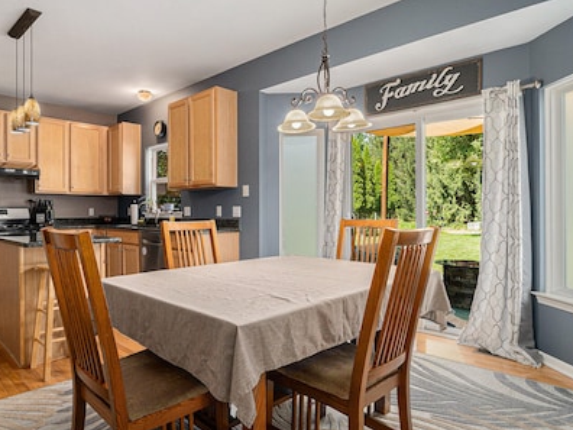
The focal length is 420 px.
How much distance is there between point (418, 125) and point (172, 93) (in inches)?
119

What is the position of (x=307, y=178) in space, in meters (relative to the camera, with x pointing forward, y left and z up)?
(4.45, -0.19, 0.38)

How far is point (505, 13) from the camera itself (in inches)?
111

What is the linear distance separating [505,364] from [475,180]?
1.45 m

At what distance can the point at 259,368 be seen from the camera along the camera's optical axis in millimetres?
1323

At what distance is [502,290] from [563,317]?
0.38 m

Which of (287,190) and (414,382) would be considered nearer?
(414,382)

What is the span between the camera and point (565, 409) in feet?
8.33

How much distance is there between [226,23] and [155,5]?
63 cm

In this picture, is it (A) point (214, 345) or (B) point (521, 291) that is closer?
(A) point (214, 345)

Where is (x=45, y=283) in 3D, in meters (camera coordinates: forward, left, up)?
(2.68, 1.68, -0.47)

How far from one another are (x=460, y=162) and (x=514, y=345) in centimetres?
149

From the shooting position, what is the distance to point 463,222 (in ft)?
12.7

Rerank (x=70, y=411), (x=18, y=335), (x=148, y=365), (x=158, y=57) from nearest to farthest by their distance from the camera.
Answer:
(x=148, y=365) → (x=70, y=411) → (x=18, y=335) → (x=158, y=57)

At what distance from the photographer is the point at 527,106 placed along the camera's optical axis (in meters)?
3.39

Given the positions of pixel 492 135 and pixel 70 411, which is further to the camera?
pixel 492 135

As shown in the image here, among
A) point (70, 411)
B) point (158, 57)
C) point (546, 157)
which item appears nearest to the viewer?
point (70, 411)

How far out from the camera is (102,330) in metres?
1.22

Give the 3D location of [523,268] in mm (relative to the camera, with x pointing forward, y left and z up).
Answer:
(3320, -1672, -385)

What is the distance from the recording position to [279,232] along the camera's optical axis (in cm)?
438

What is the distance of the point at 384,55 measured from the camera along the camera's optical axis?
3404 millimetres

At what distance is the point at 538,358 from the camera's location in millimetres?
3242

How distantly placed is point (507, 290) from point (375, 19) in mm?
2259
